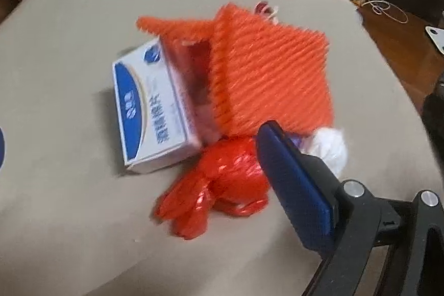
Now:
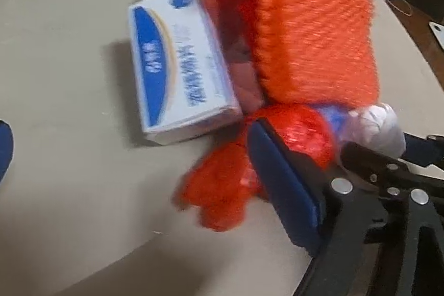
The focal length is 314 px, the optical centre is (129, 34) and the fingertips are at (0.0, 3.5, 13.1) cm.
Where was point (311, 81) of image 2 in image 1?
[255, 118]
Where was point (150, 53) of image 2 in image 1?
[128, 102]
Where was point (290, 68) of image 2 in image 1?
[234, 109]
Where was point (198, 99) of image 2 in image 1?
[163, 138]
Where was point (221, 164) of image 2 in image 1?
[184, 188]
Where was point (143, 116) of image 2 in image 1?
[124, 151]
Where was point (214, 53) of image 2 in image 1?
[176, 100]
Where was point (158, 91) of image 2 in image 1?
[134, 132]
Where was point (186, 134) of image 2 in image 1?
[159, 164]
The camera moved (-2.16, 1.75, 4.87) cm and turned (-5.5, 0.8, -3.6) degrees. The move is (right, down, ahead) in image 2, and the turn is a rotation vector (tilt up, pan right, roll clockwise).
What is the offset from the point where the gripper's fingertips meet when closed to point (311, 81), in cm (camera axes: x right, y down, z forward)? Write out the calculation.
Match in image 1: (255, 118)
Lens distortion: too large to triangulate
Depth ~ 14.7 cm
Right of the camera ~ 9.8 cm
Down from the camera ~ 2.6 cm
Offset = (right, down, depth) - fingertips = (9.8, 2.6, 14.7) - (0.0, 3.5, 13.1) = (9.8, -0.9, 1.6) cm
Would closing now pinch that exact spot? no
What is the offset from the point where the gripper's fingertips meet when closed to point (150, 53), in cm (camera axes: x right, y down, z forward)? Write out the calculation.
Match in image 1: (128, 102)
Lens distortion: small
Corrected for the turn = (128, 102) rotated by (5.5, -0.8, 3.6) degrees = (120, 71)
Shift in x = 120 - 150 = -30 px
Pixels from centre = 120 - 129 = -9 px
Depth = (focal length * move right - pixels from centre * move ahead) / shift = (314 * (-2.16) - (-9) * 4.87) / (-30) = (-678.24 - (-43.83)) / (-30) = -634.41 / (-30) = 21.1 cm
Right of the camera = (x - centre x) * depth / focal length = (150 - 129) * 21.1 / 314 = 1.4 cm
Down from the camera = (y - centre y) * depth / focal length = (53 - 34) * 21.1 / 314 = 1.3 cm
Offset = (right, down, depth) - fingertips = (1.4, 1.3, 21.1) - (0.0, 3.5, 13.1) = (1.4, -2.2, 8.0) cm
Would closing now pinch that exact spot? no
